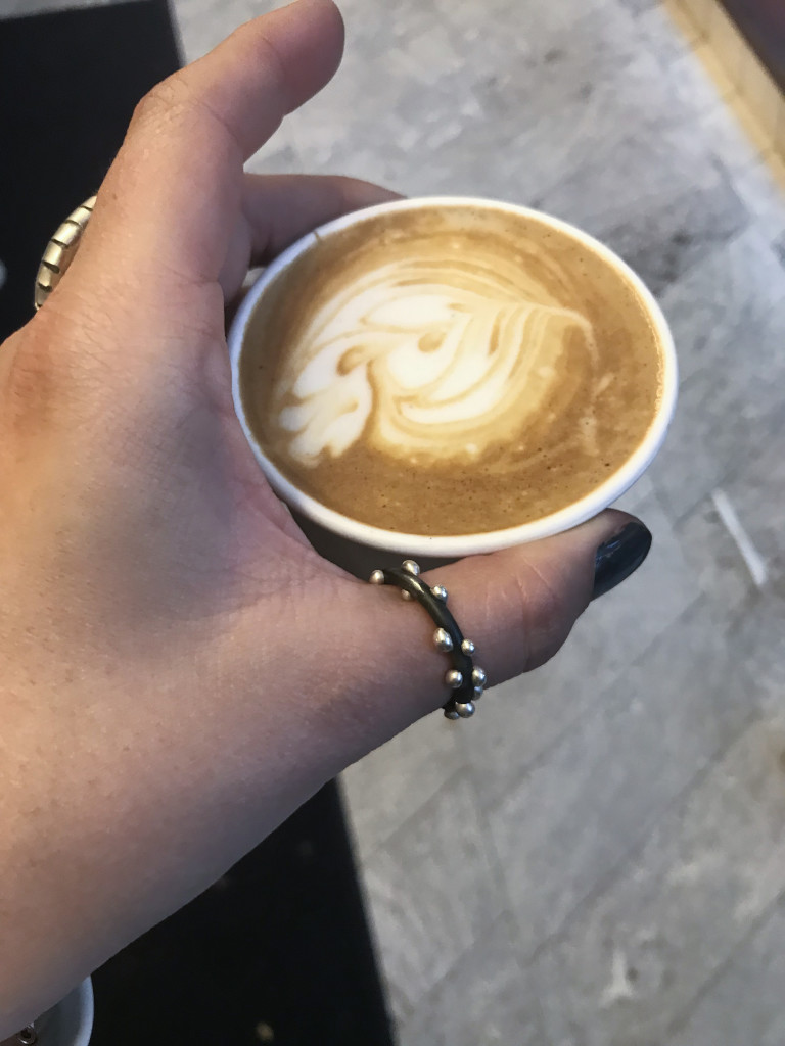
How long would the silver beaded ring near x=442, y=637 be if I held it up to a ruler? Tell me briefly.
Around 2.7 centimetres, longest side.
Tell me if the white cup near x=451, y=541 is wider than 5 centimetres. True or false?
True
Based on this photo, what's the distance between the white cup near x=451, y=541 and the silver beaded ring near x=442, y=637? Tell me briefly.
Estimated: 1.9 centimetres.
